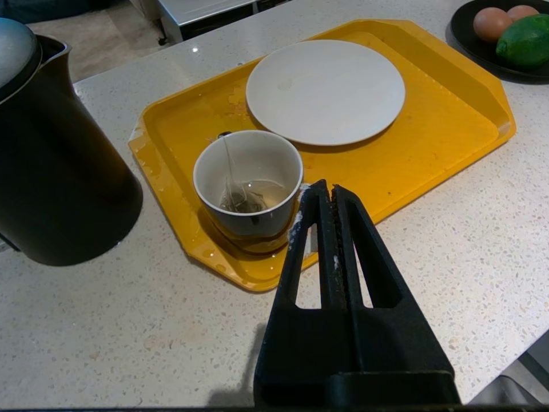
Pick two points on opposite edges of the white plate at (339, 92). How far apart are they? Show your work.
Real size ≈ 20.2 cm
Endpoints: (246, 92), (405, 92)
Size in pixels = 405 − 246 = 159 px
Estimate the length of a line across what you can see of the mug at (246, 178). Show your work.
Real size ≈ 9.9 cm
Endpoints: (231, 241), (258, 130)
Size in pixels = √((258 − 231)² + (241 − 130)²) = 114 px
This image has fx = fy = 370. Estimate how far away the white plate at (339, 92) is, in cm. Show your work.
Depth = focal length × real size / size in pixels = 370 × 20.2 / 159 = 47.0 cm
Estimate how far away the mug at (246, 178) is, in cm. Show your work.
Depth = focal length × real size / size in pixels = 370 × 9.9 / 114 = 32.1 cm
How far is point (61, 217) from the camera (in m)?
0.322
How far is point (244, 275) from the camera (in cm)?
34.7
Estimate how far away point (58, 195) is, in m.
0.308
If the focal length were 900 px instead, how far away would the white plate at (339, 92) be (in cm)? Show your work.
Depth = focal length × real size / size in pixels = 900 × 20.2 / 159 = 114.3 cm
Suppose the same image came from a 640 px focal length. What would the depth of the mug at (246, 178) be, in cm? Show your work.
Depth = focal length × real size / size in pixels = 640 × 9.9 / 114 = 55.6 cm
